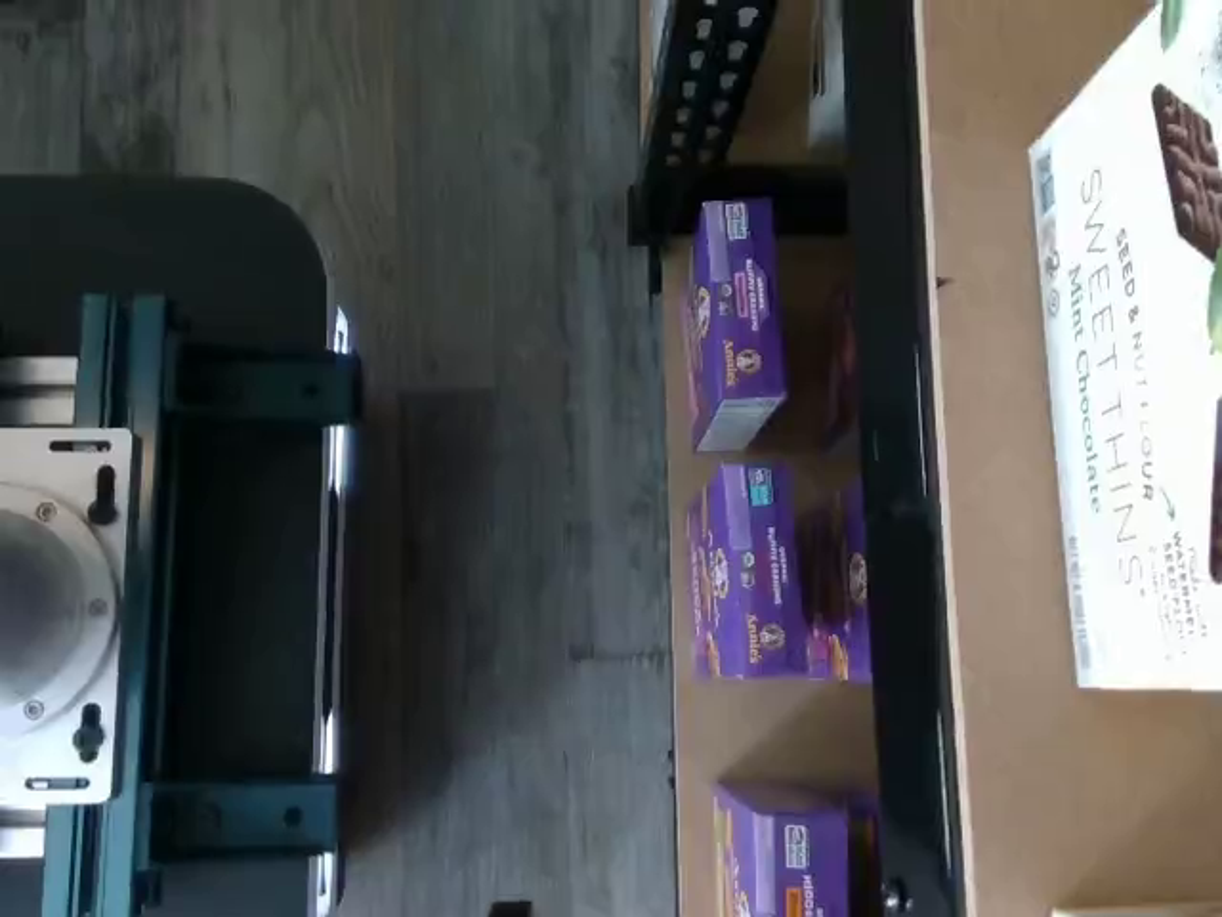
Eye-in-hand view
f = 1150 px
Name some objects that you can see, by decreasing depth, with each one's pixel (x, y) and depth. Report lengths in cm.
purple snack box: [841, 650]; 82.4 cm
purple snack box: [736, 365]; 76.8 cm
purple snack box: [745, 587]; 74.1 cm
purple snack box: [781, 853]; 71.2 cm
white chocolate box: [1127, 182]; 25.4 cm

